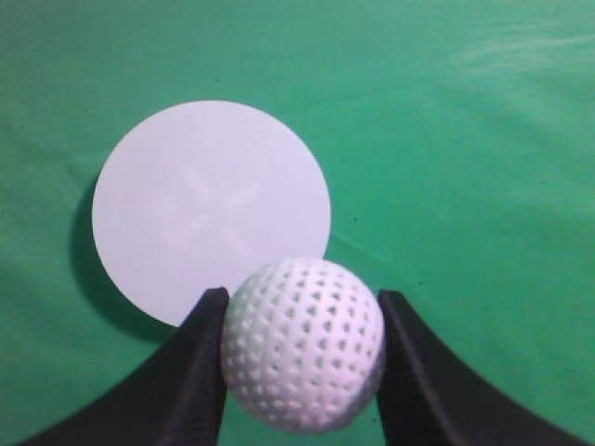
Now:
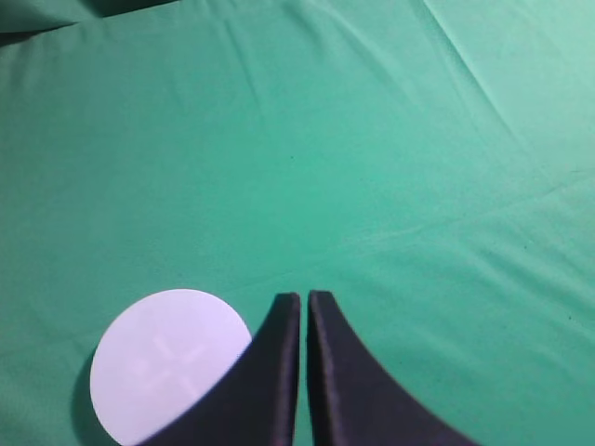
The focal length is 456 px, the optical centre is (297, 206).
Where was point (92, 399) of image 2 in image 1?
[96, 244]
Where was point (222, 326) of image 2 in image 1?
[283, 162]
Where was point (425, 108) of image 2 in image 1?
out of view
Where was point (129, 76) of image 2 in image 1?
out of view
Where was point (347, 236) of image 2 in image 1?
[483, 39]
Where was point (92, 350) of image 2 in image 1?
[93, 177]
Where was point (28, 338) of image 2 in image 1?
[1, 152]
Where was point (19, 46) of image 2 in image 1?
out of view
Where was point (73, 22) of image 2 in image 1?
out of view
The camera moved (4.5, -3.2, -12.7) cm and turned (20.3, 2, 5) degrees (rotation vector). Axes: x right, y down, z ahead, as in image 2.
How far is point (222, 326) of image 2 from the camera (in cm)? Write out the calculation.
Same point in image 1: (283, 162)
Lens distortion: small
Corrected for the turn = (283, 162) rotated by (-20.3, -2, -5) degrees = (270, 328)
Parallax in x = 270 − 222 = 48 px
Pixels from centre = 270 − 297 = -27 px
Depth = (focal length × move right − pixels from centre × move ahead) / parallax = (456 × 4.5 − (-27) × (-12.7)) / 48 = (2052 − 342.9) / 48 = 1709.1 / 48 = 35.6 cm
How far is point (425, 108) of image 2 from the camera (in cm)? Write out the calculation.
Same point in image 1: out of view, so can't triangulate
Depth by eye ≈ 46.5 cm
